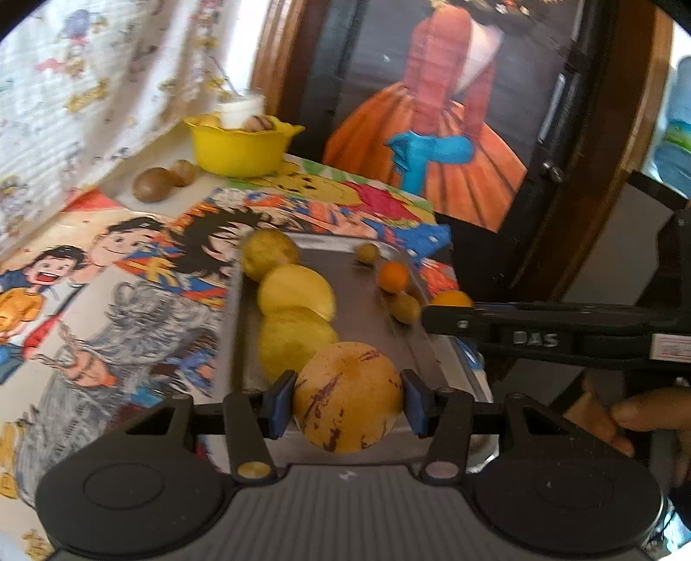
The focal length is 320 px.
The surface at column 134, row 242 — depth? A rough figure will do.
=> 12 in.
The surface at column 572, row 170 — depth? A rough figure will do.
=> 29 in.
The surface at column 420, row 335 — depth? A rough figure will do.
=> 12 in.
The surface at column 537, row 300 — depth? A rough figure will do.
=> 33 in.
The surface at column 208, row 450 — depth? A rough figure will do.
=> 6 in.
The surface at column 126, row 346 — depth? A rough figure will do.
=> 8 in.
